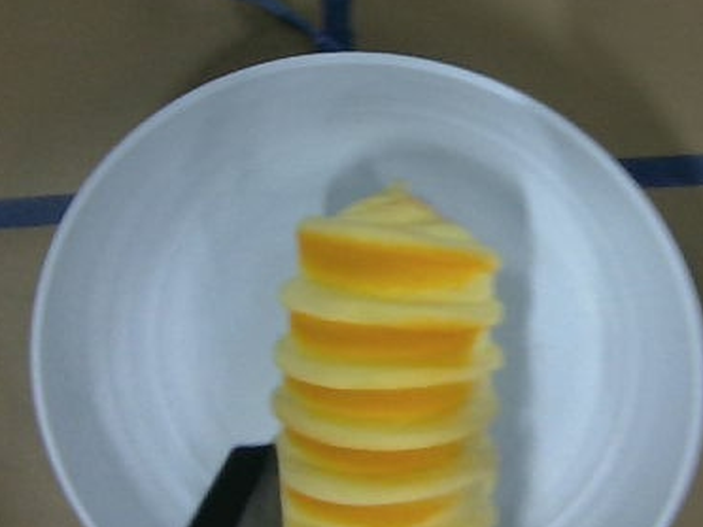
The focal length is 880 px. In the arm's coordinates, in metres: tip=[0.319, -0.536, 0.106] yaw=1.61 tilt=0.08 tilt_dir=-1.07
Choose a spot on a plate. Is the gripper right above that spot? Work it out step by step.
Plate: at (159, 323)
Going straight down, the gripper lands at: (540, 275)
Error right in the picture ≈ -0.122 m
Error up in the picture ≈ -0.014 m
Picture right, in the arm's axes = (cos(yaw), sin(yaw)) = (cos(1.61), sin(1.61)) = (-0.039, 0.999)
Picture up, in the arm's axes = (-sin(yaw), cos(yaw)) = (-0.999, -0.039)
Move = error right × picture right + error up × picture up = -0.122 × (-0.039, 0.999) + (-0.014) × (-0.999, -0.039) = (0.019, -0.121) m
New position = tip + move = (0.319, -0.536) + (0.019, -0.121) = (0.338, -0.657) m
Distance to move = √(0.019² + (-0.121)²) = 0.122 m
Lined up (within 0.02 m)? 0.122 ≥ 0.02, so no
